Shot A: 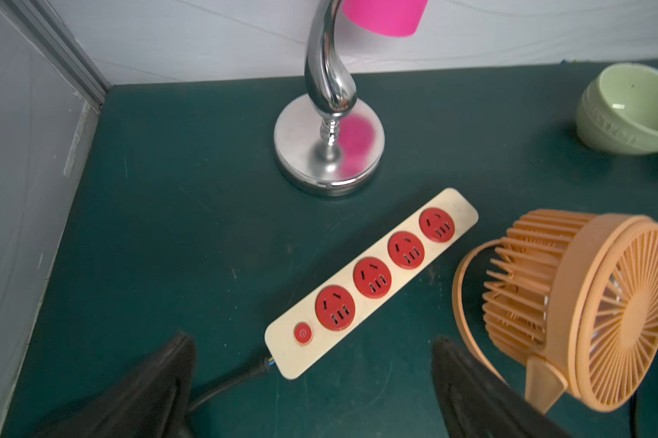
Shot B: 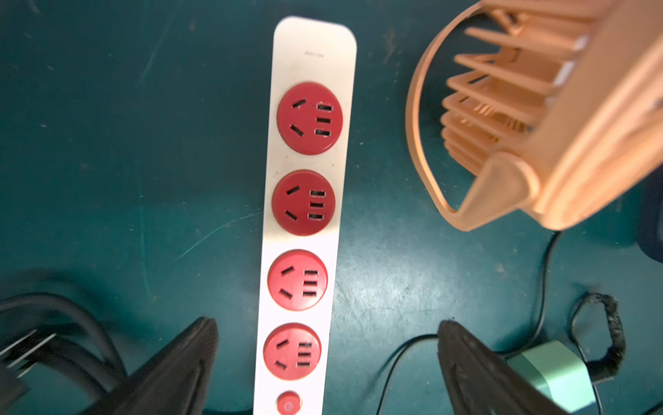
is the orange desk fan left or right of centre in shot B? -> Right.
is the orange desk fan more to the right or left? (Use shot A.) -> Right.
